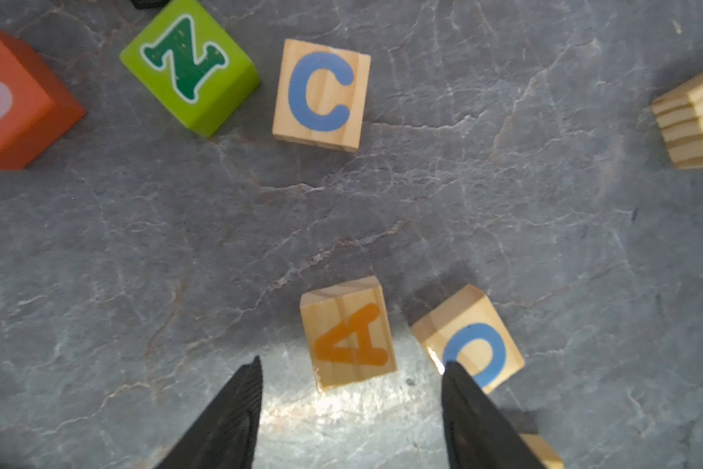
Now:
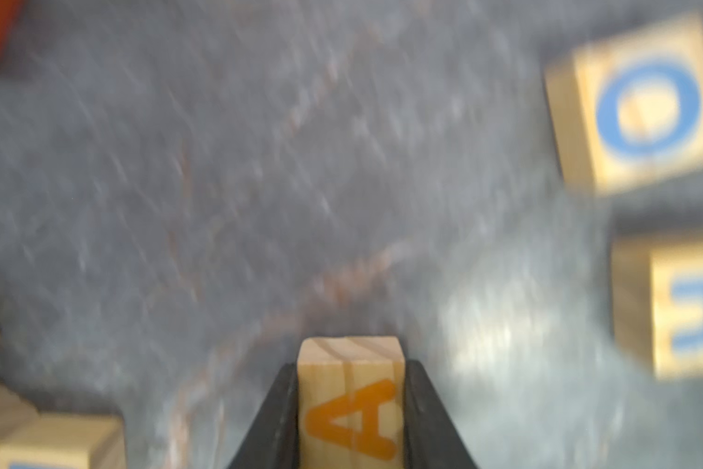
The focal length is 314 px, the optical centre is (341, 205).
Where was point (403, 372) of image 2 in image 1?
moved
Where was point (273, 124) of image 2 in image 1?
[261, 282]
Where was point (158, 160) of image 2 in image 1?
[157, 282]
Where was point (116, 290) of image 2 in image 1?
[83, 379]
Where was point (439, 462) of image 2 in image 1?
on the gripper
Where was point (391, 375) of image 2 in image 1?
moved
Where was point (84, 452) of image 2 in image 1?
out of view
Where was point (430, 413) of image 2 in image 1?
on the gripper
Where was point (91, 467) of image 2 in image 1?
out of view
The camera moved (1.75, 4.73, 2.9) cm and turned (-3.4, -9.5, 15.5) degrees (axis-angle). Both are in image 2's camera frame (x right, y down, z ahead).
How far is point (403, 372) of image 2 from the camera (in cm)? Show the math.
Match in image 1: it moved, so can't triangulate
Depth by eye ≈ 8.3 cm
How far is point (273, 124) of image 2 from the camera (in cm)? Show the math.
Match in image 1: (261, 282)
Lens distortion: small
Without the rotation = (261, 282) rotated by (3.4, 9.5, -15.5) degrees = (335, 272)
Disparity in y = 272 - 124 = 148 px
Pixels from centre = 272 - 205 = 67 px
Depth = (focal length * move down - pixels from centre * move ahead) / disparity = (314 * 4.73 - 67 * 2.9) / 148 = (1485.22 - 194.3) / 148 = 1290.92 / 148 = 8.7 cm
